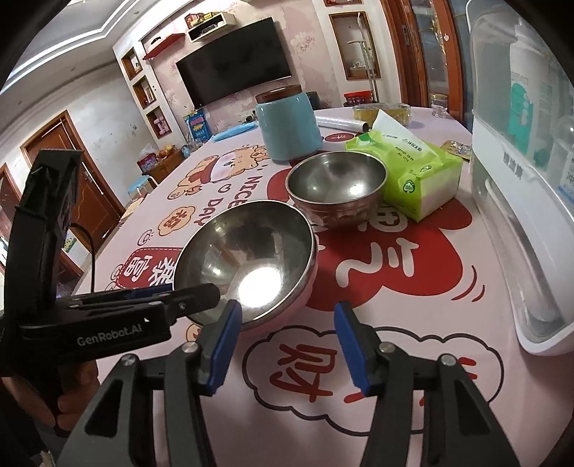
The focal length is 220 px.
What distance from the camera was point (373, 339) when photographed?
83 millimetres

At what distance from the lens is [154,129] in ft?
6.740

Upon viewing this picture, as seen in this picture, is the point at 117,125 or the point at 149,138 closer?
the point at 117,125

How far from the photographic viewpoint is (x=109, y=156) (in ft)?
7.701

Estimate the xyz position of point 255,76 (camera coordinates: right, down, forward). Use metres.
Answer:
(-0.285, -1.512, 1.506)

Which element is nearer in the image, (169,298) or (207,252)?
(169,298)

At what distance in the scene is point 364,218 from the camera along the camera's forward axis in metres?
0.209

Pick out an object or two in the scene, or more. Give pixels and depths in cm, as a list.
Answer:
- tablecloth (394, 287): 17.5 cm
- big bowl (248, 259): 20.0 cm

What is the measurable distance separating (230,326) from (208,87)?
2361 millimetres

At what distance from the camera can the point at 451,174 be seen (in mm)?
189

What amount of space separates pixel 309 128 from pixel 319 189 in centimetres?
18.0

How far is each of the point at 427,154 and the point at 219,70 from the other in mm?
2174

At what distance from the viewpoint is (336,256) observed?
0.714ft

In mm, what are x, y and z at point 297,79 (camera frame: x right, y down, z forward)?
(86, -1447, 1501)

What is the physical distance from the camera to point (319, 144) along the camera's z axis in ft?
1.248

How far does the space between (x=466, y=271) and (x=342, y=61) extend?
6.037 feet

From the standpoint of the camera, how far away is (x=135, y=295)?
148mm

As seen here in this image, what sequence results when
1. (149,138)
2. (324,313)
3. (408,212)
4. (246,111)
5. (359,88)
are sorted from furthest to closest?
1. (149,138)
2. (246,111)
3. (359,88)
4. (408,212)
5. (324,313)
